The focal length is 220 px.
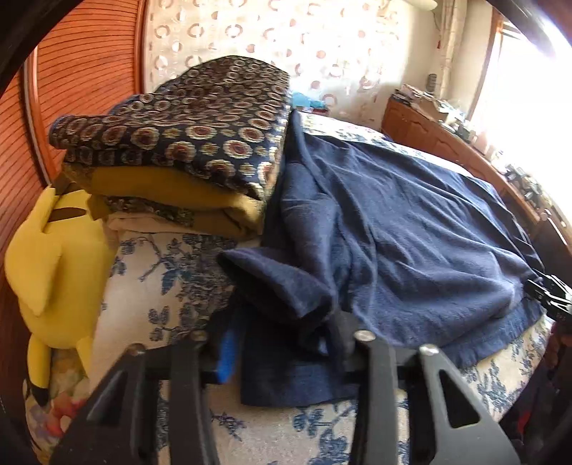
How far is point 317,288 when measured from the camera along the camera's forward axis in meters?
0.095

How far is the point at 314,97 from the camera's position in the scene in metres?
1.722

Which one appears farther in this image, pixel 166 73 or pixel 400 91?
pixel 400 91

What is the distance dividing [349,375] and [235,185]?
0.102 metres

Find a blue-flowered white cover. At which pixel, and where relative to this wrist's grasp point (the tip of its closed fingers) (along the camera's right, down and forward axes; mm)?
[168, 286], offset (-72, -4, -10)

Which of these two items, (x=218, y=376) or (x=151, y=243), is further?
(x=151, y=243)

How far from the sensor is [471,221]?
0.224 meters

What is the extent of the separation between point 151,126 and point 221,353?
0.381 feet

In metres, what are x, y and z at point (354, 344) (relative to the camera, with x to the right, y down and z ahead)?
(0.027, 0.041, 0.075)

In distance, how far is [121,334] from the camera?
91 mm

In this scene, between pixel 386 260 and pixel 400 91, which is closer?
pixel 386 260

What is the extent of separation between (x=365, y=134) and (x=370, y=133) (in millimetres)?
81

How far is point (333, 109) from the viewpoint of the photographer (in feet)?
5.923

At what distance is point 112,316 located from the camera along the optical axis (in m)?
0.097

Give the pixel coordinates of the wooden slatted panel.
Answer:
(82, 68)

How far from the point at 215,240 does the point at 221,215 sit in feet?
0.075

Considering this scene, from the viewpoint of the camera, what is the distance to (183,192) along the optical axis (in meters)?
0.117

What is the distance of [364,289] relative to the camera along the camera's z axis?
0.130 meters

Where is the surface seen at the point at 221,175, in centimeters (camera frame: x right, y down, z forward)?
(-3.3, -3.2, 10.7)

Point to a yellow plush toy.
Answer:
[47, 265]
